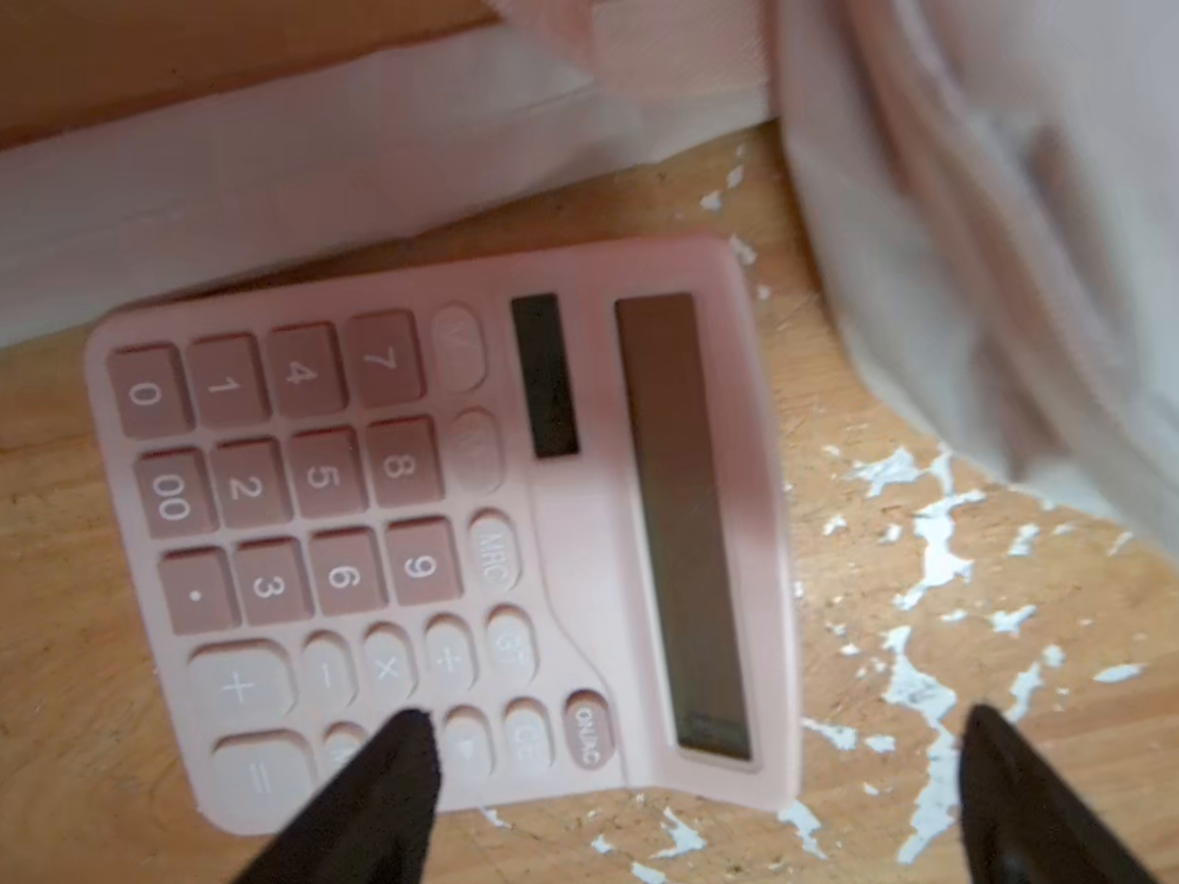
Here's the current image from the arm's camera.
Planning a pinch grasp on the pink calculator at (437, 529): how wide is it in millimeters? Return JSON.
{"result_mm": 148}

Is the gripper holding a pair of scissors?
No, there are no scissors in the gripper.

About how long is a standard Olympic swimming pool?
An Olympic swimming pool is 50 metres long.

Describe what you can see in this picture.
A pink calculator with a dark display lies sideways on a worn wooden surface that has white flecks on it. Pale fabric or sheet-like material lies along the top and right side. Two dark gripper fingers reach in from the bottom edge.

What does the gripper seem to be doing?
Possibly reaching to pick something up

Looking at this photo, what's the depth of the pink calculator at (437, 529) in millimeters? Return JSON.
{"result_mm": 152}

